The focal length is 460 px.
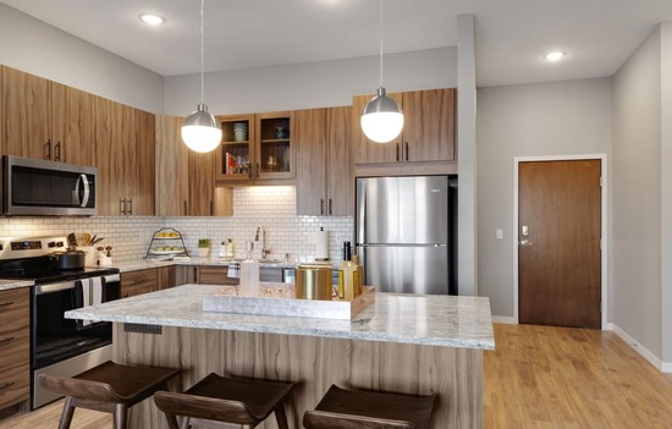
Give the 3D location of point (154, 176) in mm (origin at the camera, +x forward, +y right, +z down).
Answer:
(4839, -1902, -397)

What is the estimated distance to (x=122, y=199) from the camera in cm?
442

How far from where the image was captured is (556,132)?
5.42m

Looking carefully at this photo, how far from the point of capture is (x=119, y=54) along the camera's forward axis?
15.3ft

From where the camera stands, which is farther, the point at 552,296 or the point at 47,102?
the point at 552,296

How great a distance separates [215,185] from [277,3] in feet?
6.68

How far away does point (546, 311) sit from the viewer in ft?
18.1

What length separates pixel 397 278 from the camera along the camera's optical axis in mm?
3891

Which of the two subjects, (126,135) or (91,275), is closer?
(91,275)

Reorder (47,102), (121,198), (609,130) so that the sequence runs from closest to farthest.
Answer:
1. (47,102)
2. (121,198)
3. (609,130)

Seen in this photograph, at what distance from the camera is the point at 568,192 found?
17.8 feet

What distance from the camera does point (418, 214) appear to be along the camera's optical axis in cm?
388

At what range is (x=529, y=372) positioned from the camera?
3879 mm

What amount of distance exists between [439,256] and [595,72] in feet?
10.3

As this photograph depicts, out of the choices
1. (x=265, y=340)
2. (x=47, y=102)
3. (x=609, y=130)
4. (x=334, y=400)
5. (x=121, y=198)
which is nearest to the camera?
(x=334, y=400)

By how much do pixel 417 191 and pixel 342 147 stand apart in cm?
90

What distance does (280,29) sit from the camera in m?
4.02

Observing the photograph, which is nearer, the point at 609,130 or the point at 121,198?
the point at 121,198

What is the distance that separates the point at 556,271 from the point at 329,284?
438cm

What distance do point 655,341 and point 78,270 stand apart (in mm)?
4945

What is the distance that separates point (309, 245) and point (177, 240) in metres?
1.60

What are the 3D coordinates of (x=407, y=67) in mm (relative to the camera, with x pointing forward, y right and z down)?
(4523, 711, -1456)

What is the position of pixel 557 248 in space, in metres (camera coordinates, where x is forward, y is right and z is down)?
(5.47, 2.68, 0.41)
